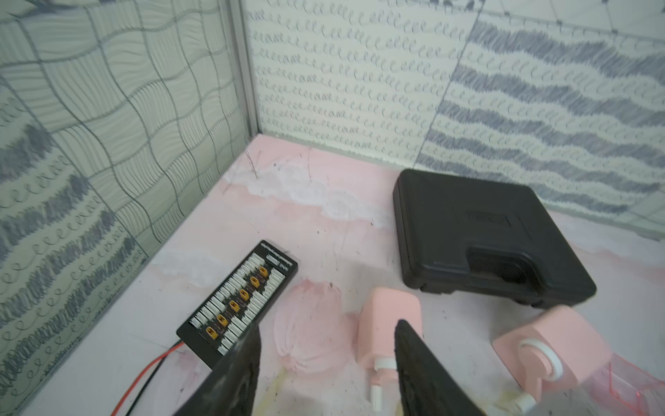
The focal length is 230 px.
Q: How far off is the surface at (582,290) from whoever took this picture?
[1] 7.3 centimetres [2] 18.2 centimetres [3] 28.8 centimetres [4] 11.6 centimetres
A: [3] 28.8 centimetres
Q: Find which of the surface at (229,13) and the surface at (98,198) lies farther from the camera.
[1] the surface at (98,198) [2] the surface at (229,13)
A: [2] the surface at (229,13)
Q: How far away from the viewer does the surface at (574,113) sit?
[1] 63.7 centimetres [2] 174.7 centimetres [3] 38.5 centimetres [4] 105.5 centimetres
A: [3] 38.5 centimetres
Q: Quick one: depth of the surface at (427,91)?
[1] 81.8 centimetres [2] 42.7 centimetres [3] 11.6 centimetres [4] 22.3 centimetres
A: [2] 42.7 centimetres
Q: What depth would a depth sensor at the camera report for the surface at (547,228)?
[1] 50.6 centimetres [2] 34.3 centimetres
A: [2] 34.3 centimetres
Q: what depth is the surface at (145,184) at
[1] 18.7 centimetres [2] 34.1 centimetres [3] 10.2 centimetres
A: [2] 34.1 centimetres
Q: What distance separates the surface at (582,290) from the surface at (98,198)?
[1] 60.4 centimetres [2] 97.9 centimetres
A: [1] 60.4 centimetres
